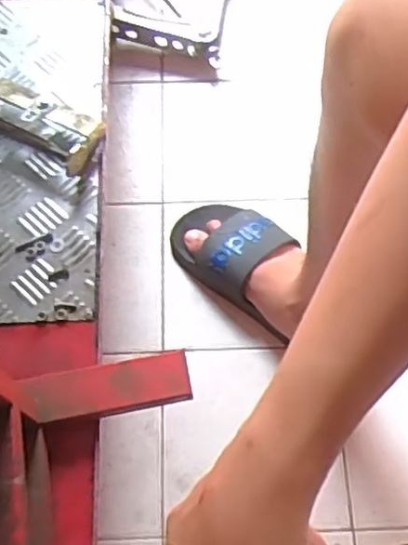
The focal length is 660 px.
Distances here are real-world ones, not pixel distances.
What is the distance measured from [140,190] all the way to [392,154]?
24.77 inches

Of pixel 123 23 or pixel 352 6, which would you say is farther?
pixel 123 23

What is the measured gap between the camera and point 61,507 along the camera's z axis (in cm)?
54.1

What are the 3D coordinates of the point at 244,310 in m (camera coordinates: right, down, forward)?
(0.047, 0.043, 0.767)

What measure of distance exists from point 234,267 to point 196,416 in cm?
17.0

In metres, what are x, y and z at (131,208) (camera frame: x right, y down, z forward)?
(-0.092, -0.081, 0.842)

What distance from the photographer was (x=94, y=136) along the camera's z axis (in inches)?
25.25

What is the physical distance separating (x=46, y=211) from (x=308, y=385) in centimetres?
44.6

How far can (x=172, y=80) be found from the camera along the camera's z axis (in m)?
0.915

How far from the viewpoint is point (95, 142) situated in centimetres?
64.0

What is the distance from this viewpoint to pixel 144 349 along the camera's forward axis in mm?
777

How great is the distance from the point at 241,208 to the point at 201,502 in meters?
0.555

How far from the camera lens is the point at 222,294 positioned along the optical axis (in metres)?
0.771

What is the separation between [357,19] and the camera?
1.029 ft

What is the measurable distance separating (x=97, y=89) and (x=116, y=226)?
19.0 centimetres

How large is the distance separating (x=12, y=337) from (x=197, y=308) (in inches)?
9.79

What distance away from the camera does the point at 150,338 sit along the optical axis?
78.3 centimetres

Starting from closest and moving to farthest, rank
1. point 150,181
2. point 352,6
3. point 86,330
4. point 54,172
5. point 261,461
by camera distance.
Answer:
point 261,461
point 352,6
point 86,330
point 54,172
point 150,181

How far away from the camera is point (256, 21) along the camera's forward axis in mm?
1003

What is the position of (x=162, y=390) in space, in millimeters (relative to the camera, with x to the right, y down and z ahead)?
(-34, 95, 545)

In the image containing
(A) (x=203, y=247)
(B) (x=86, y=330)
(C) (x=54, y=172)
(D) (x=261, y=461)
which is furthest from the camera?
(A) (x=203, y=247)

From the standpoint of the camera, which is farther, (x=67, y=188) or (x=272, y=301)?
(x=272, y=301)

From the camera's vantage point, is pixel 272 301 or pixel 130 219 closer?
pixel 272 301
